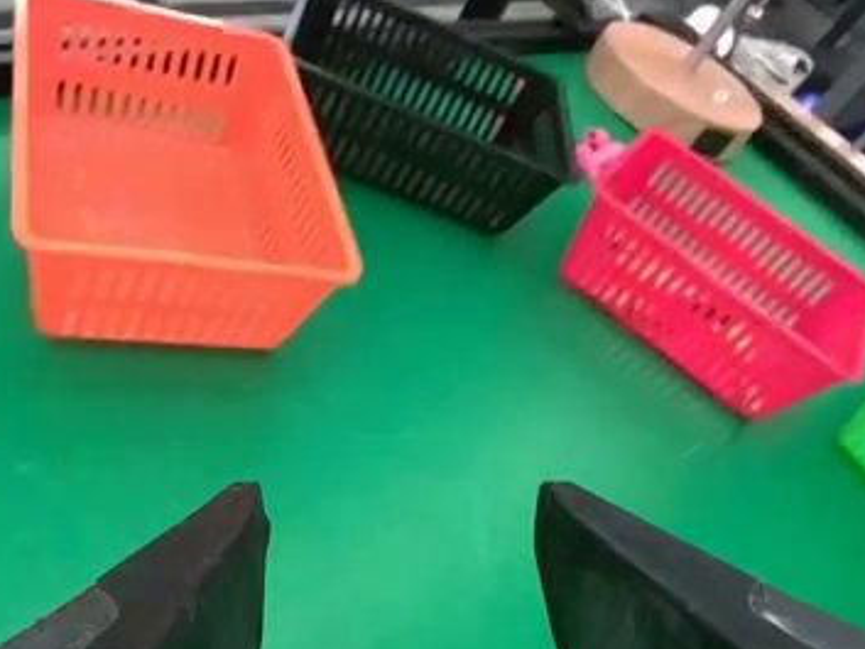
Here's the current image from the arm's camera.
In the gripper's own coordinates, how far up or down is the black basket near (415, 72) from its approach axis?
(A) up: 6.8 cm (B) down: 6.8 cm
(A)

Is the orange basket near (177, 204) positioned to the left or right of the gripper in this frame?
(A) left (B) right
(A)

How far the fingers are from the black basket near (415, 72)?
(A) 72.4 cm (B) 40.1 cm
(B)

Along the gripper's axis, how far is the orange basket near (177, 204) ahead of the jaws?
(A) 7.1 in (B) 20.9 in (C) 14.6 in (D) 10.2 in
(D)

